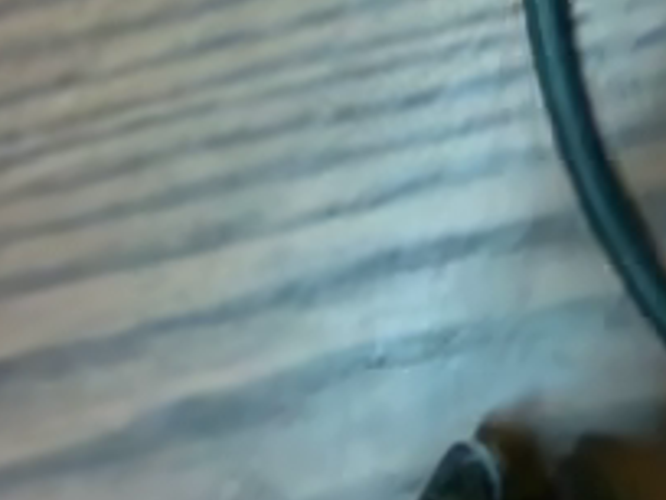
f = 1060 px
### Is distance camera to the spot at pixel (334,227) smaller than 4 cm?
no

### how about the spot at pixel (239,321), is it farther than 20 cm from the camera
no

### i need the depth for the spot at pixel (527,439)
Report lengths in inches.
4.0 in

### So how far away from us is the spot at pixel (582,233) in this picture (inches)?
3.9 in

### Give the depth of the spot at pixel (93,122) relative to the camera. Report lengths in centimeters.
11.5 cm

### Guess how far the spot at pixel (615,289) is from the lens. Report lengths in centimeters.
9.9 cm

